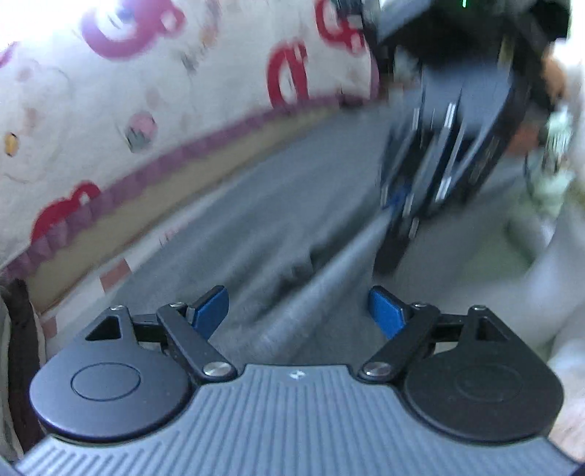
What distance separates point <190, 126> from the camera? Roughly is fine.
around 0.57 metres
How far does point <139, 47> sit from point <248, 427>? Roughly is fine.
around 0.64 metres
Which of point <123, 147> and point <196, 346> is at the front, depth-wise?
point <196, 346>
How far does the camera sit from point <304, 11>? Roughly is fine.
around 0.67 metres
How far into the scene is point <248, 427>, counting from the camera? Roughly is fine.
around 0.04 metres
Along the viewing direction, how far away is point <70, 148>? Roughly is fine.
around 0.37 metres
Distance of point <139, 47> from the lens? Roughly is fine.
around 0.40 metres
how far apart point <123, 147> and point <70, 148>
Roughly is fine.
around 0.12 metres
